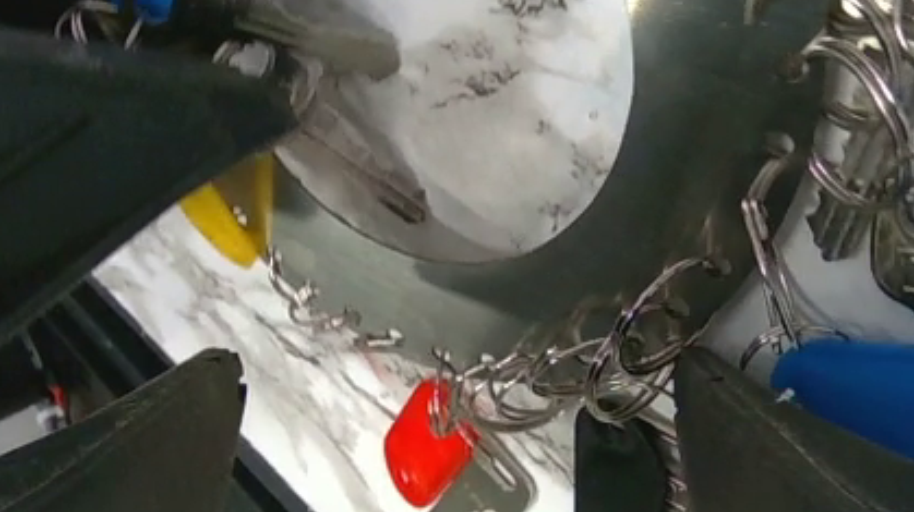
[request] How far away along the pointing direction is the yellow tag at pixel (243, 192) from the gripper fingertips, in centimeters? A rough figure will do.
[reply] About 5 centimeters
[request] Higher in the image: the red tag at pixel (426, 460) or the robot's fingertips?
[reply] The robot's fingertips
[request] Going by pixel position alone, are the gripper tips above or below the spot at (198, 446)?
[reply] Above
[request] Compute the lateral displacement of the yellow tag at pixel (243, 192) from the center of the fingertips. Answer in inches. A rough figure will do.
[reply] 2 inches to the left
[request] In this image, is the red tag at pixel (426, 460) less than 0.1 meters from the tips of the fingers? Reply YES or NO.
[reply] YES
